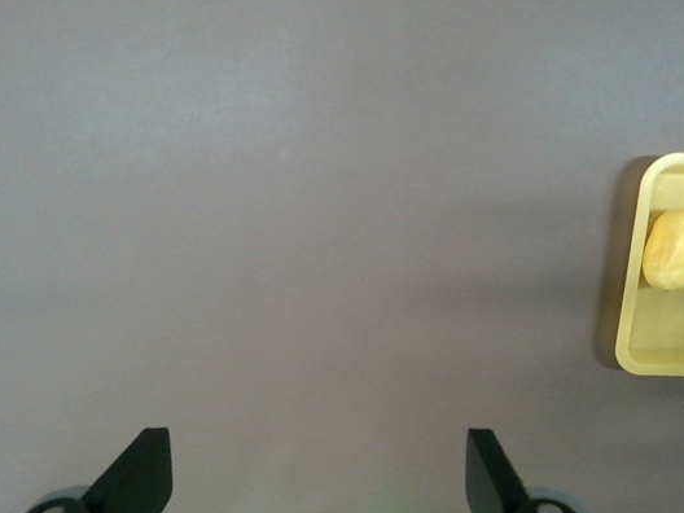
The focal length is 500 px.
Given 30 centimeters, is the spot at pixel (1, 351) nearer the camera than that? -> No
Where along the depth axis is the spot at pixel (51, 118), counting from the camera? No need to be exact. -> Roughly 58 centimeters
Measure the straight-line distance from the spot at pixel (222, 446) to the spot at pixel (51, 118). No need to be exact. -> Roughly 45 centimeters
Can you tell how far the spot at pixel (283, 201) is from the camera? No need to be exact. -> Roughly 59 centimeters
